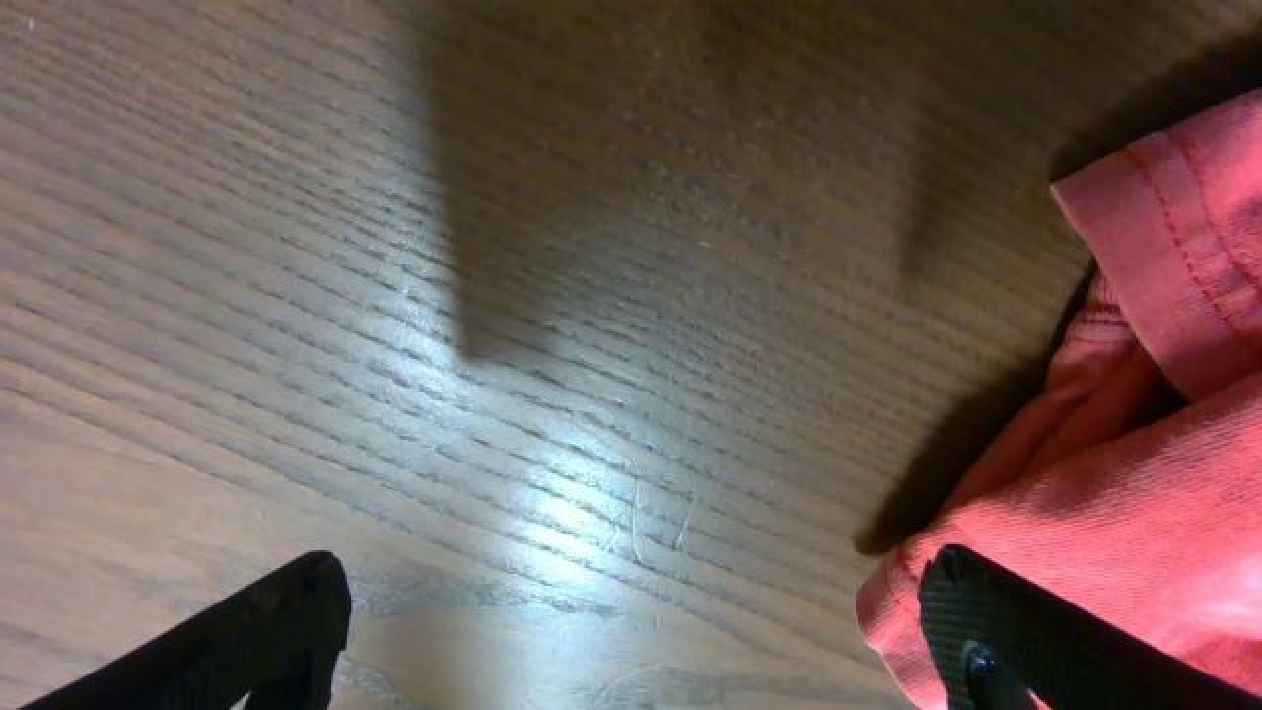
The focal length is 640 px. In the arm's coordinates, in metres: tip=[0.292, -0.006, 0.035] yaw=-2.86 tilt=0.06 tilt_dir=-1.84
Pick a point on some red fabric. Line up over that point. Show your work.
Red fabric: pixel (1107, 501)
Where the gripper would land: (626, 424)
Error right in the picture ≈ 0.086 m
Error up in the picture ≈ 0.001 m
Picture right, in the arm's axes = (cos(yaw), sin(yaw)) = (cos(-2.86), sin(-2.86)) = (-0.961, -0.278)
Picture up, in the arm's axes = (-sin(yaw), cos(yaw)) = (0.278, -0.961)
Move = error right · picture right + error up · picture up = 0.086 · (-0.961, -0.278) + 0.001 · (0.278, -0.961) = (-0.082, -0.025) m
Target = tip + move = (0.292, -0.006) + (-0.082, -0.025) = (0.210, -0.031) m
Distance to move = √((-0.082)² + (-0.025)²) = 0.086 m
Lined up to begin with (within 0.02 m)? 0.086 ≥ 0.02, so no
